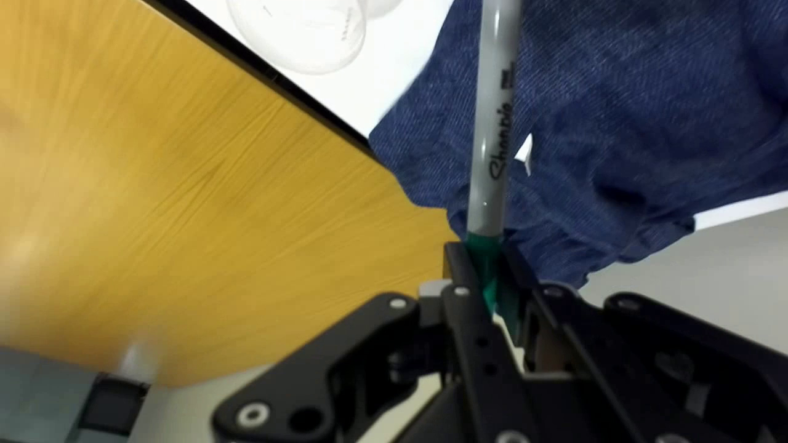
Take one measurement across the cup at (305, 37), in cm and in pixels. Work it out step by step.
True size ≈ 8.2 cm
Endpoints: (244, 37), (364, 37)
Apparent size = 364 - 244 = 120 px
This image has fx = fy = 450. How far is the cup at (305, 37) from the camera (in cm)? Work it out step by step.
Depth = focal length × true size / apparent size = 450 × 8.2 / 120 = 30.7 cm
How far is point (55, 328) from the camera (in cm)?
154.8
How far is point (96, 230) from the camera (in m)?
0.853
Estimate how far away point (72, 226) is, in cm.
85.2
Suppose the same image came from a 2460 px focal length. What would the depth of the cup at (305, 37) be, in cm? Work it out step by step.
Depth = focal length × true size / apparent size = 2460 × 8.2 / 120 = 168.1 cm
